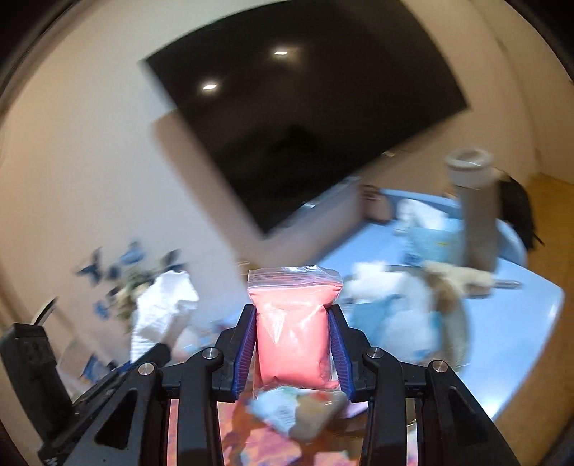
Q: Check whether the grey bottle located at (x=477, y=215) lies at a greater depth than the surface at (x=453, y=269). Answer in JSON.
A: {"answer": false}
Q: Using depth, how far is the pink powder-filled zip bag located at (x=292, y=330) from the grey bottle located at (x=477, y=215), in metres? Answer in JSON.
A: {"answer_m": 0.299}
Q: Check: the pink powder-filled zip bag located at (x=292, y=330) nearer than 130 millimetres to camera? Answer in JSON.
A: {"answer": true}
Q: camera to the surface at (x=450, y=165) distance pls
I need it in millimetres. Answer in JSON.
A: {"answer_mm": 221}
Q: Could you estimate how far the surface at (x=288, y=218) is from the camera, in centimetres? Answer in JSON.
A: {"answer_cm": 49.0}
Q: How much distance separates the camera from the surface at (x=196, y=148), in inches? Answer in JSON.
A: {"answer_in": 18.4}
